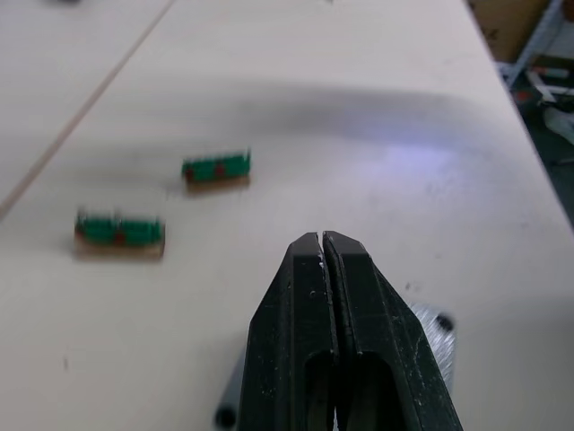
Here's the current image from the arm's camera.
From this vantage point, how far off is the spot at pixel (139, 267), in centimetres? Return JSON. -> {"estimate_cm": 21}
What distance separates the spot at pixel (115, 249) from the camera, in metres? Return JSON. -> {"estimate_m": 0.20}
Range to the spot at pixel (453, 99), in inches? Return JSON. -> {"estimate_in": 14}
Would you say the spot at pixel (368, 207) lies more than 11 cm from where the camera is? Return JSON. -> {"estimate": true}
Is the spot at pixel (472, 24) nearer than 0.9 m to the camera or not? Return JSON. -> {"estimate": true}
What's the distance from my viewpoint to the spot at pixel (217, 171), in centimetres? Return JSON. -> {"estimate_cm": 24}
